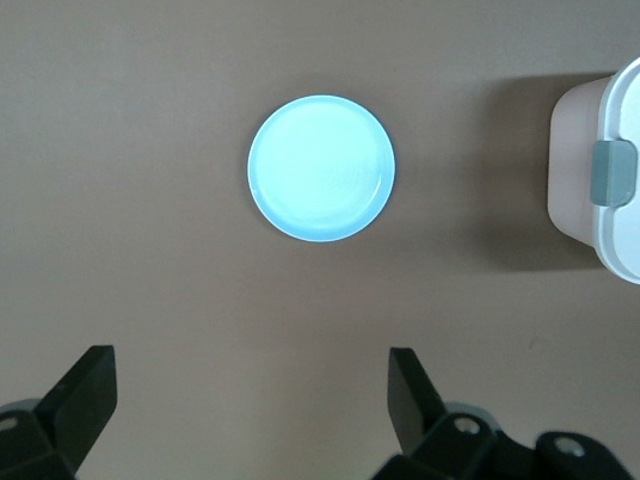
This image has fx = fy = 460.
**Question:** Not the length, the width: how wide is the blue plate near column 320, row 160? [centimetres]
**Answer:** 18.6 cm

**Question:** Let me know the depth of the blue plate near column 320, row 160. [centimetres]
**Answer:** 59.5 cm

